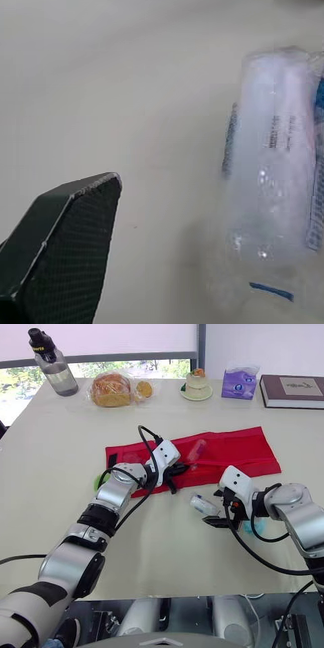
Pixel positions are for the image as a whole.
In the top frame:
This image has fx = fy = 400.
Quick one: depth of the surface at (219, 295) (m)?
0.116 m.
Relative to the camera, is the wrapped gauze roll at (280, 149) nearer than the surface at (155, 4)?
Yes.
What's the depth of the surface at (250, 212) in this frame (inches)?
4.4 in.
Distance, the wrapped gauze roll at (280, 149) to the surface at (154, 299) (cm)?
5.8 cm.
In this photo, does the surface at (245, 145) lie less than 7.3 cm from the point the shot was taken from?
No.
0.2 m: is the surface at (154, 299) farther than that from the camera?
No.
